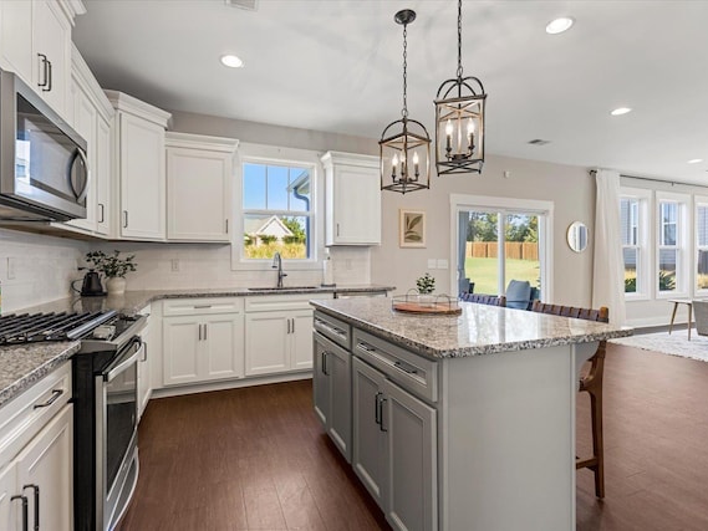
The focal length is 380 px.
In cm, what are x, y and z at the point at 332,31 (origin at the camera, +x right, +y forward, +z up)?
(-14, 251, 153)

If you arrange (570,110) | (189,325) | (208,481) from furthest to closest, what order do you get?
1. (570,110)
2. (189,325)
3. (208,481)

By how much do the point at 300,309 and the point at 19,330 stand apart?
2407mm

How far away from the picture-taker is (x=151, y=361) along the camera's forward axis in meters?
3.14

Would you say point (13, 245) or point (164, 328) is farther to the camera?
point (164, 328)

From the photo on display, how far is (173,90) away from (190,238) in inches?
51.4

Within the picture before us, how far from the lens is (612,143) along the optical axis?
196 inches

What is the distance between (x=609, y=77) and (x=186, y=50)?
10.9ft

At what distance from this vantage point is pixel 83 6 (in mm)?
2058

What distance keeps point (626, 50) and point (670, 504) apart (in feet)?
9.42

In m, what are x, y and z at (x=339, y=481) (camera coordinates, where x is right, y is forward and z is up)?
(-0.08, 2.10, -1.18)

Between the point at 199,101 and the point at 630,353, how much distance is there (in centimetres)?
583

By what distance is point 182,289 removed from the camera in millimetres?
3783

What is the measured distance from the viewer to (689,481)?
2124 millimetres

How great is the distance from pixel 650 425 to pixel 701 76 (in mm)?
2809

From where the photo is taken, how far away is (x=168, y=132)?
11.4 feet

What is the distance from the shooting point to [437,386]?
1369mm

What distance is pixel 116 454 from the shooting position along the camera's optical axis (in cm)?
161

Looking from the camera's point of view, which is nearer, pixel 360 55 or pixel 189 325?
pixel 360 55

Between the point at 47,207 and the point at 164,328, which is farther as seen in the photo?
the point at 164,328

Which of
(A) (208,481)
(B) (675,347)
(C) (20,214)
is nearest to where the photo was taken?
(C) (20,214)

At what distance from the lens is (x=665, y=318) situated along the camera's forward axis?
703cm

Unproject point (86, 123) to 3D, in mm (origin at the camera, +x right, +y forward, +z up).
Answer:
(-1729, 2453, 915)
